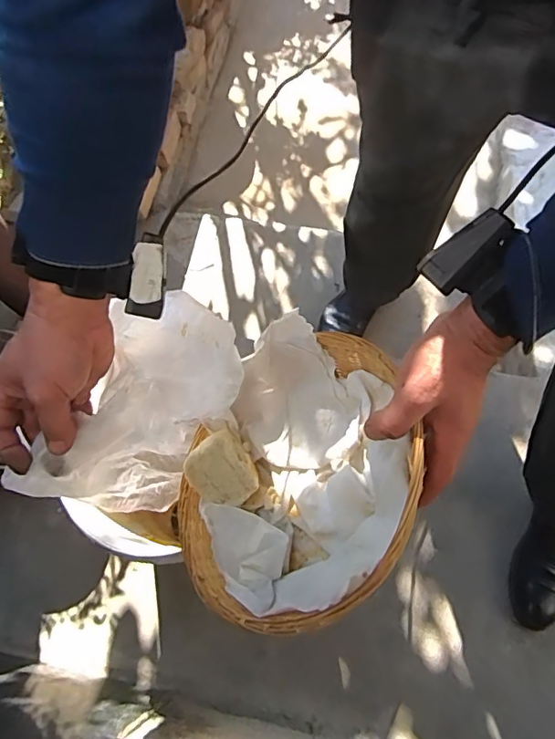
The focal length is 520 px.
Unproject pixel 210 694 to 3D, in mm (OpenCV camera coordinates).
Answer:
(-106, 516, 827)

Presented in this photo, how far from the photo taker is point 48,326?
411mm

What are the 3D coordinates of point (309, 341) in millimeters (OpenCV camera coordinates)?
(33, -29, 539)

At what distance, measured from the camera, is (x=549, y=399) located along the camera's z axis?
0.702 meters

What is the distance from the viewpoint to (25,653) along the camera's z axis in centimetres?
86.6

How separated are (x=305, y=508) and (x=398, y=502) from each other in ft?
0.386

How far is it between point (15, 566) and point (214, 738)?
469 millimetres

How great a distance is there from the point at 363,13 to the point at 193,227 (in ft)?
2.816

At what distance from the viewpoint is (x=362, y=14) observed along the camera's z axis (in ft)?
1.928

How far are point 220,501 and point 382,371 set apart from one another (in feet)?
0.754

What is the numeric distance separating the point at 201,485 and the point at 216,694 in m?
0.477

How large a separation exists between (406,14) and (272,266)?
80.5 cm

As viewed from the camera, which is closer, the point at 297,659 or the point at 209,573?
the point at 209,573

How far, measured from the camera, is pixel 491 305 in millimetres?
376

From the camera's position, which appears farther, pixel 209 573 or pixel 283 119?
pixel 283 119

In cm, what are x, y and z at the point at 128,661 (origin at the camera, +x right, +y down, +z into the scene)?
(-24.6, 48.3, 86.0)

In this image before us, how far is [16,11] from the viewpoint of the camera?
0.300 meters

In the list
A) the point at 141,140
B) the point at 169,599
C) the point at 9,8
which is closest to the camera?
the point at 9,8

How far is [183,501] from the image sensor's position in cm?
57.4

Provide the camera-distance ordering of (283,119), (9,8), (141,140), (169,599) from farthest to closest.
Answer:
(283,119), (169,599), (141,140), (9,8)

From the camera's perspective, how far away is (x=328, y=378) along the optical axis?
1.805ft

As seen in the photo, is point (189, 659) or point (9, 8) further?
point (189, 659)

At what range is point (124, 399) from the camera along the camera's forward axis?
460 millimetres
